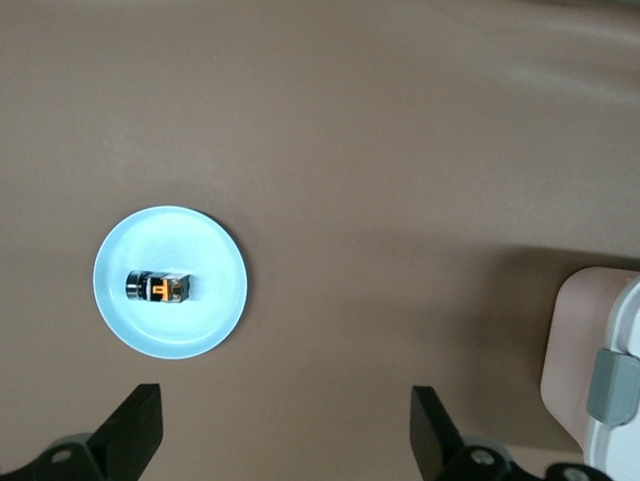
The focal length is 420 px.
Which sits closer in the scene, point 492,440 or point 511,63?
point 511,63

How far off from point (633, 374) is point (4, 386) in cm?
69.8

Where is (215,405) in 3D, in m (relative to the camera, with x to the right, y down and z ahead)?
(-0.133, 0.209, 0.530)

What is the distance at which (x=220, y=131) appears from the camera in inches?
19.69

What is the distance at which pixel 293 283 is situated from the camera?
518 mm

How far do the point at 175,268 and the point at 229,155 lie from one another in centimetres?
15.1

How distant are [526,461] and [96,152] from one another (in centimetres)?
66.4

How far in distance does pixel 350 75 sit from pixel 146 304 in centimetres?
36.6

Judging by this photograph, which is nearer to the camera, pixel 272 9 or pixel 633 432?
pixel 633 432

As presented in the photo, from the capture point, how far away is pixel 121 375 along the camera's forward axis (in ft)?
1.72

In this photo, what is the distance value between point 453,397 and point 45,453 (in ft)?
1.68

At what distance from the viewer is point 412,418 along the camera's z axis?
0.15 m

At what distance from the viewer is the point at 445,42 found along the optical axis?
19.47 inches

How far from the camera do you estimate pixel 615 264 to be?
52.1 cm

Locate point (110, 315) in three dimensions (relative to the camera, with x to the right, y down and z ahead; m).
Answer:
(-0.254, 0.091, 0.505)

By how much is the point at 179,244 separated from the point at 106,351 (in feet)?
0.55

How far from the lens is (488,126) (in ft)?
1.65

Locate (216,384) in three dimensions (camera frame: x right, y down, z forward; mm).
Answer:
(-131, 182, 528)

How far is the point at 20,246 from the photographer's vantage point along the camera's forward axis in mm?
509

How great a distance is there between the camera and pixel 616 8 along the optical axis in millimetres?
493
